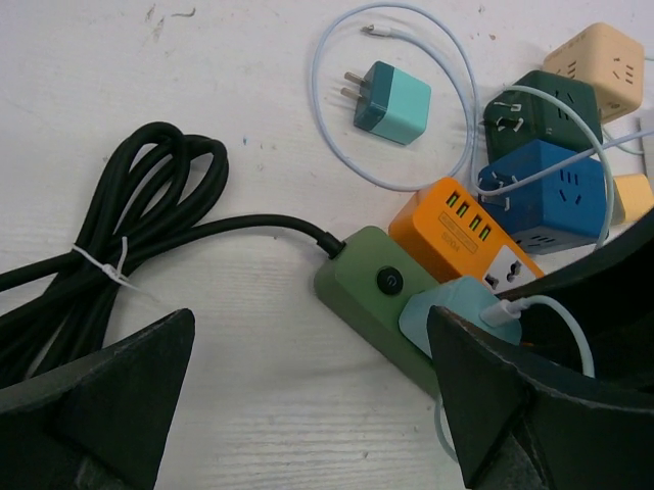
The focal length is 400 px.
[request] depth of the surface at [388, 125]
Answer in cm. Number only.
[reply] 26.5
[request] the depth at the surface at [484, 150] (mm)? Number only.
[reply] 314
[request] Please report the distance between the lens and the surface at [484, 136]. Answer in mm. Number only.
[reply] 316
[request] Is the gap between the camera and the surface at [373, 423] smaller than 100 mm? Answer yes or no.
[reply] no
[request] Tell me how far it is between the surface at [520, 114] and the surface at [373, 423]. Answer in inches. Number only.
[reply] 9.1
